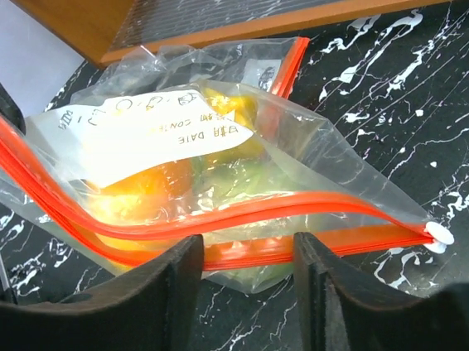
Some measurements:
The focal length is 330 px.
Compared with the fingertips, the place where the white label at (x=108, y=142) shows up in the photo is higher.
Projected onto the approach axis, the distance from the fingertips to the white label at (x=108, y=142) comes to 4.4 centimeters.
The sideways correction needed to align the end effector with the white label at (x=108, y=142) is 7.0 centimeters left.
